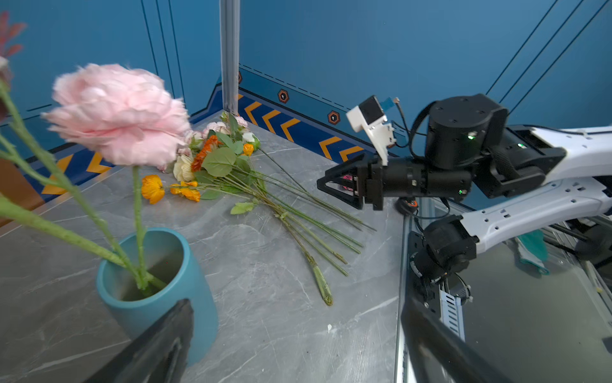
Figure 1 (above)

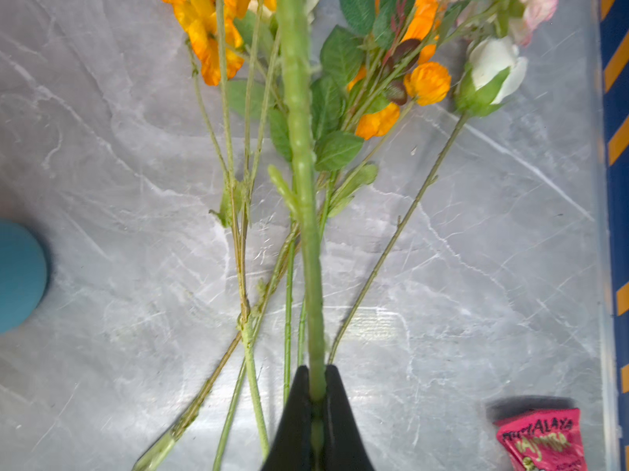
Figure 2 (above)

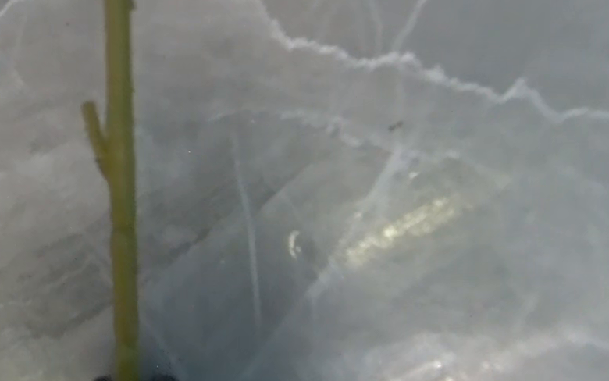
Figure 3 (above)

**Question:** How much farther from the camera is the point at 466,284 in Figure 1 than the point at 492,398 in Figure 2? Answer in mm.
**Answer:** 249

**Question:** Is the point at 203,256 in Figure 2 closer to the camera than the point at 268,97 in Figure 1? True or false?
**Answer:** True

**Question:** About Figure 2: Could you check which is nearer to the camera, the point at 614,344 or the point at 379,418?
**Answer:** point at 379,418

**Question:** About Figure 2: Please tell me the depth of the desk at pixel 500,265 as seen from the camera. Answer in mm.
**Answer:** 261

